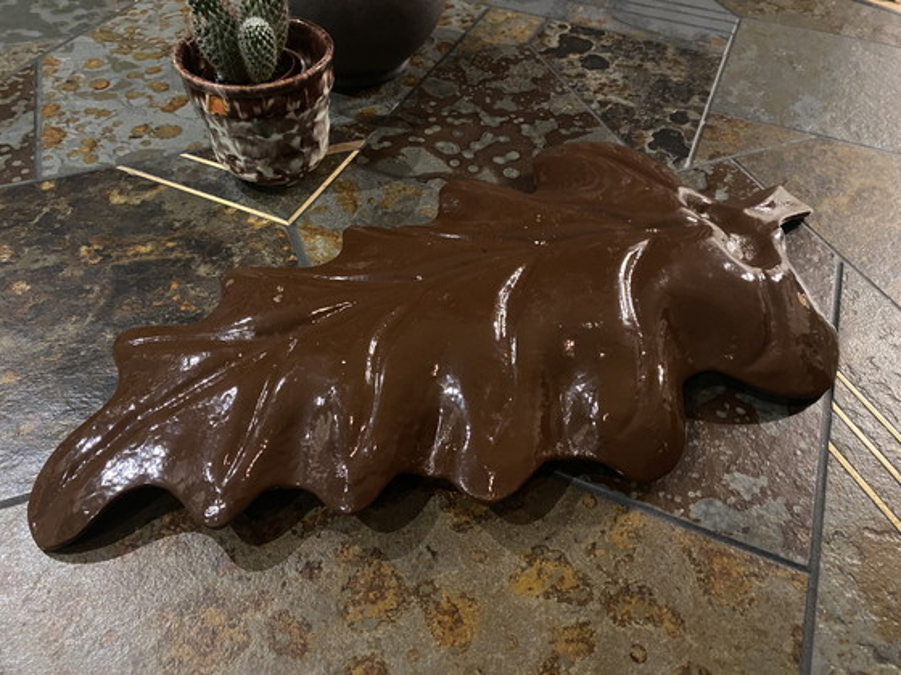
[request] Edge to edge, how wide is the patterned ceramic planter at (267,110)? Tell me briefly.
[reply] Best guess: 98 millimetres.
[request] Give me the longest visible dimension of the dark planter rim. Tell me briefly.
[reply] close to 83 millimetres
[request] Measure the straight-line distance from the patterned ceramic planter at (267,110) to the dark planter rim at (263,85). Tell me briefly.
[reply] Around 16 millimetres, point to point.
